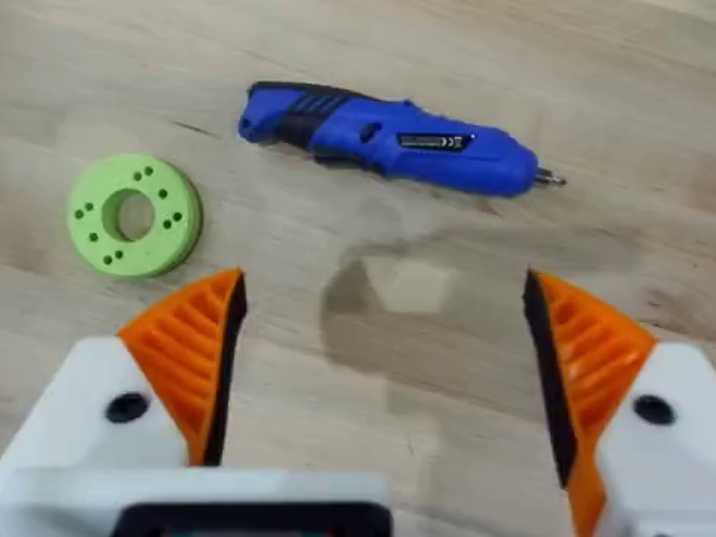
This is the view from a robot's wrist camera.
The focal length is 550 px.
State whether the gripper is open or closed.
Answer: The gripper is open.
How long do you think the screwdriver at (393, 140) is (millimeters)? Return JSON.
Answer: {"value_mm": 202}
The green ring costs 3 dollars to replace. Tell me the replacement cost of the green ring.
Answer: 3 dollars
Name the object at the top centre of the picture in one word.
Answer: Screwdriver
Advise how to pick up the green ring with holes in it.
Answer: Grip its outer rim from opposite sides
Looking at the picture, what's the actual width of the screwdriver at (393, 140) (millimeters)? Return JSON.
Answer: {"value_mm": 52}
